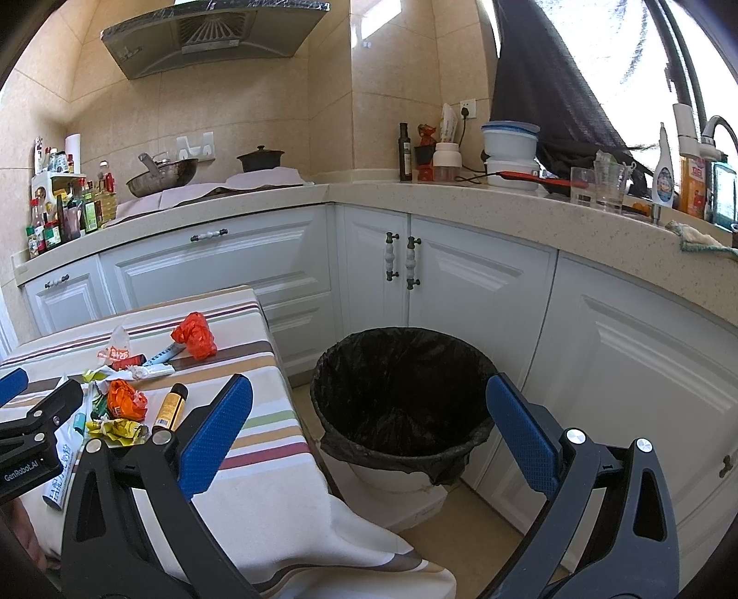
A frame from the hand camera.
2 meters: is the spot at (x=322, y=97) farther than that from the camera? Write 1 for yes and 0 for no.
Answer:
0
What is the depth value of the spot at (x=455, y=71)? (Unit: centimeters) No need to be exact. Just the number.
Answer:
90
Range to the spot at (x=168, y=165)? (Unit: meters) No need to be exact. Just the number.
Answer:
0.73
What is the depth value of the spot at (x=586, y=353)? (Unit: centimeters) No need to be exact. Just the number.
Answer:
31
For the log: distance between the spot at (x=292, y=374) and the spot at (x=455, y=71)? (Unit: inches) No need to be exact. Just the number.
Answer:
58
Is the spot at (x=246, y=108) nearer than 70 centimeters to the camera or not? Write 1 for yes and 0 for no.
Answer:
0
